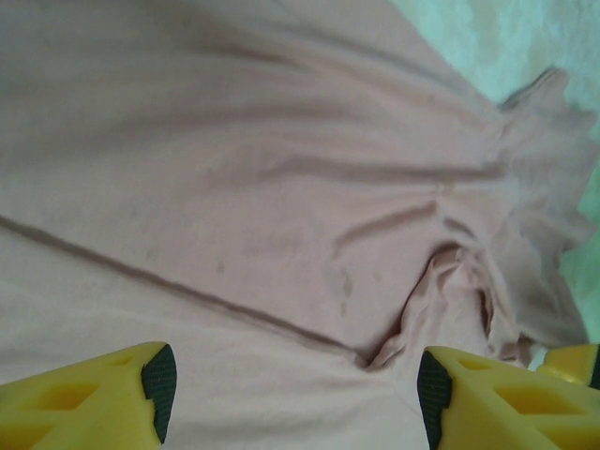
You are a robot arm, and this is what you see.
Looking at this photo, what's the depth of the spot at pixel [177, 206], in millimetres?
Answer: 190 mm
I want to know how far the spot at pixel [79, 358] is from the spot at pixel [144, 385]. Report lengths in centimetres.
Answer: 12.3 cm
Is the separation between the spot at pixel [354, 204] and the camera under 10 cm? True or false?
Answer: false
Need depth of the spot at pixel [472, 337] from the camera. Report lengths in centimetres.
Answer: 33.4 cm
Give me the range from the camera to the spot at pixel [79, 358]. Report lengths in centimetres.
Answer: 17.4 cm
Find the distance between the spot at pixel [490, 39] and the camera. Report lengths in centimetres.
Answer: 31.4 cm
